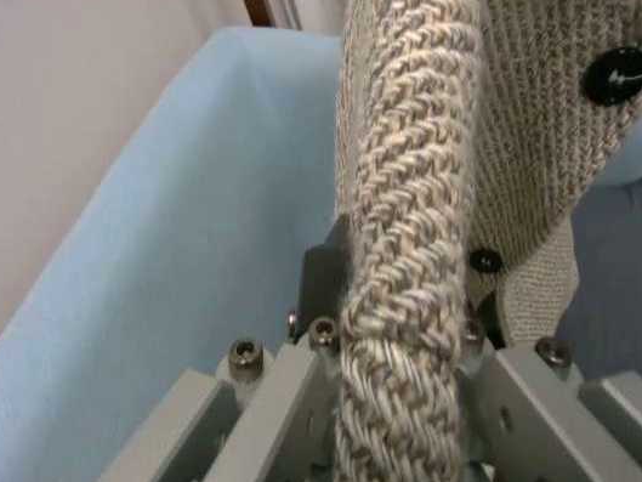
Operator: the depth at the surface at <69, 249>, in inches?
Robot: 17.9 in.
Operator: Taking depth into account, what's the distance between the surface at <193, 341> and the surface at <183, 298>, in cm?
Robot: 4.5 cm.
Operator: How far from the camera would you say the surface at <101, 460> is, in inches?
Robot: 15.4 in.
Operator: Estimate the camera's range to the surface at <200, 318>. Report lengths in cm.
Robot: 53.0 cm.
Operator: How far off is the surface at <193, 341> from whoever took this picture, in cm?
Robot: 51.3 cm.
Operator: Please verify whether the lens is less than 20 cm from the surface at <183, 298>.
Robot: No.
